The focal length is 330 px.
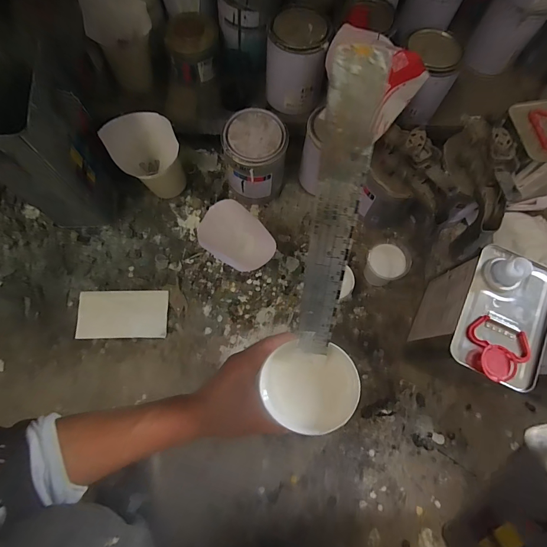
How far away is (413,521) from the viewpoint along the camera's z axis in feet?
1.666

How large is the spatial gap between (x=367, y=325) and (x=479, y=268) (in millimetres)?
201

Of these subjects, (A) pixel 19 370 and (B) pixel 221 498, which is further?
(A) pixel 19 370

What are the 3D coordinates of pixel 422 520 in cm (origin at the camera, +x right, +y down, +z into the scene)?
(22.7, 37.7, 50.9)

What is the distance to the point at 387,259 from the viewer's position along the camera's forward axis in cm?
55.0

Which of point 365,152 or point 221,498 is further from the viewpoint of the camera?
point 221,498

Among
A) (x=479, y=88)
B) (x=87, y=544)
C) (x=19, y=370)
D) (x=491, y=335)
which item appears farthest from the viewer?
(x=479, y=88)

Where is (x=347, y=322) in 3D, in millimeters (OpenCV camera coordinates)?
(130, 86, 586)

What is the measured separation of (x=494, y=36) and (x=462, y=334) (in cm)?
60.0

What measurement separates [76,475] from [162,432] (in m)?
0.078

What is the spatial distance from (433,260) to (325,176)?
482 millimetres

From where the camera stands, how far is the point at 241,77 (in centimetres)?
63.6

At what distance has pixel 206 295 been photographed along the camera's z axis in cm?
59.6

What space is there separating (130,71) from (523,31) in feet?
2.395

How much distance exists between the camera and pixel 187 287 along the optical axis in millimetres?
596

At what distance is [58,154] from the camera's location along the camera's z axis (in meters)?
0.463

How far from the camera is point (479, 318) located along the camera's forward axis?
1.444ft

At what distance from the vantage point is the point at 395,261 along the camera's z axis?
548mm

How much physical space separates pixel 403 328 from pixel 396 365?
0.066m

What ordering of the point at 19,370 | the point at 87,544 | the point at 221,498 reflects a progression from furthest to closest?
the point at 19,370, the point at 221,498, the point at 87,544

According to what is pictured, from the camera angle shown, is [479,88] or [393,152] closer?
[393,152]

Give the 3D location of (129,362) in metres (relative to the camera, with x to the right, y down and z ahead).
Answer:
(-0.242, 0.150, 0.558)

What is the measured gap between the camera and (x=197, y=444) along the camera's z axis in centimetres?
50.4
